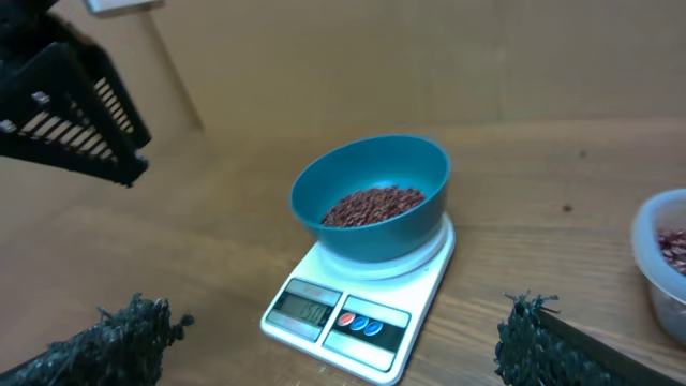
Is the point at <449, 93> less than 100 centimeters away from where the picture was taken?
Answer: yes
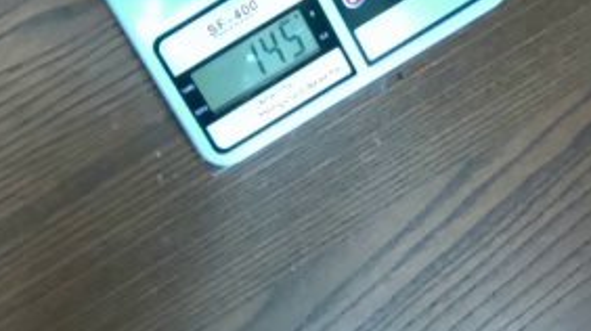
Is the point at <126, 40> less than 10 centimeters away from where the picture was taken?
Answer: no
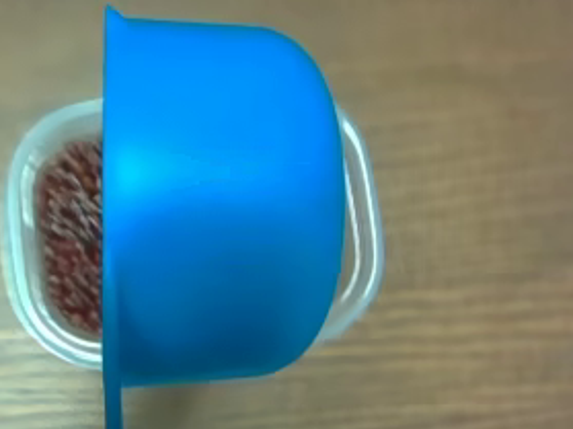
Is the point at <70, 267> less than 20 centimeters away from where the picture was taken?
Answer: no
